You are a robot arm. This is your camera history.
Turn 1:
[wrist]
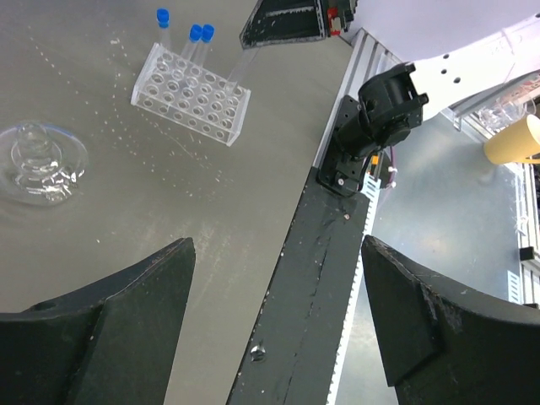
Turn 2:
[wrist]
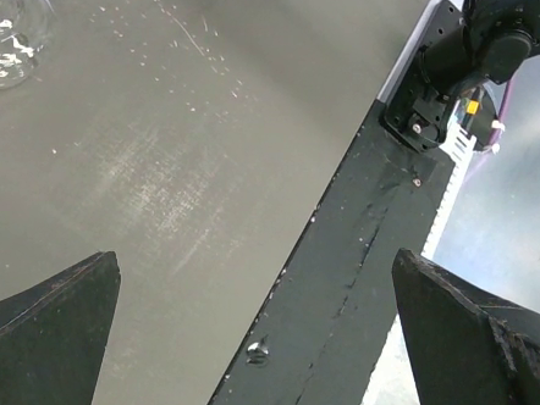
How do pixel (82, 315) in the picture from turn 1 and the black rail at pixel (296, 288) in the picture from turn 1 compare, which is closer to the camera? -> Pixel (82, 315) in the picture from turn 1.
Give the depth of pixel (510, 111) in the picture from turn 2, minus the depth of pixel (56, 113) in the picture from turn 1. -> 0.228 metres.
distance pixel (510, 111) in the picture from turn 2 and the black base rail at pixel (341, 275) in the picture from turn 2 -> 0.328 metres.
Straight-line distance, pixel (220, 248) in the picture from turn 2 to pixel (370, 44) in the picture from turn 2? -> 0.273 metres.
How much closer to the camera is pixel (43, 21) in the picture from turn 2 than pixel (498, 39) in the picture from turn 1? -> 0.094 metres.
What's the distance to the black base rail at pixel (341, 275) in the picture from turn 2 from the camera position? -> 0.416 metres.
